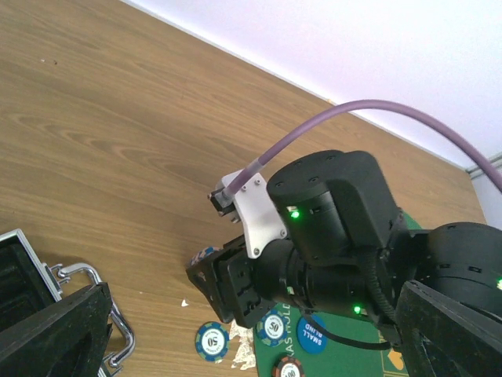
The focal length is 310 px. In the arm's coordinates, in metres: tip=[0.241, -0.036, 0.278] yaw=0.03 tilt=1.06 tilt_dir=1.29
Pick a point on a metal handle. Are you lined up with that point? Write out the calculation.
Metal handle: at (114, 359)
Where the gripper would land, going straight down: (124, 348)
Error right in the picture ≈ -0.008 m
Error up in the picture ≈ -0.009 m
Picture right, in the arm's axes = (cos(yaw), sin(yaw)) = (cos(0.03), sin(0.03)) = (1.000, 0.030)
Picture up, in the arm's axes = (-sin(yaw), cos(yaw)) = (-0.030, 1.000)
Move = error right × picture right + error up × picture up = -0.008 × (1.000, 0.030) + (-0.009) × (-0.030, 1.000) = (-0.008, -0.009) m
Target = tip + move = (0.241, -0.036) + (-0.008, -0.009) = (0.233, -0.045) m
Length of the move = √((-0.008)² + (-0.009)²) = 0.012 m
Lined up (within 0.02 m)? 0.012 < 0.02, so yes
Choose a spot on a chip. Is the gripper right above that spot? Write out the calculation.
Chip: at (212, 339)
Where the gripper would land, going straight down: (124, 348)
Error right in the picture ≈ 0.093 m
Error up in the picture ≈ 0.012 m
Picture right, in the arm's axes = (cos(yaw), sin(yaw)) = (cos(0.03), sin(0.03)) = (1.000, 0.030)
Picture up, in the arm's axes = (-sin(yaw), cos(yaw)) = (-0.030, 1.000)
Move = error right × picture right + error up × picture up = 0.093 × (1.000, 0.030) + 0.012 × (-0.030, 1.000) = (0.093, 0.015) m
Target = tip + move = (0.241, -0.036) + (0.093, 0.015) = (0.334, -0.021) m
Length of the move = √(0.093² + 0.015²) = 0.094 m
Lined up (within 0.02 m)? 0.094 ≥ 0.02, so no
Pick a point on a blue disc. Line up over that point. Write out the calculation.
Blue disc: at (312, 341)
Where the gripper would land, going straight down: (124, 348)
Error right in the picture ≈ 0.230 m
Error up in the picture ≈ 0.015 m
Picture right, in the arm's axes = (cos(yaw), sin(yaw)) = (cos(0.03), sin(0.03)) = (1.000, 0.030)
Picture up, in the arm's axes = (-sin(yaw), cos(yaw)) = (-0.030, 1.000)
Move = error right × picture right + error up × picture up = 0.230 × (1.000, 0.030) + 0.015 × (-0.030, 1.000) = (0.230, 0.022) m
Target = tip + move = (0.241, -0.036) + (0.230, 0.022) = (0.471, -0.014) m
Length of the move = √(0.230² + 0.022²) = 0.231 m
Lined up to begin with (within 0.02 m)? 0.231 ≥ 0.02, so no
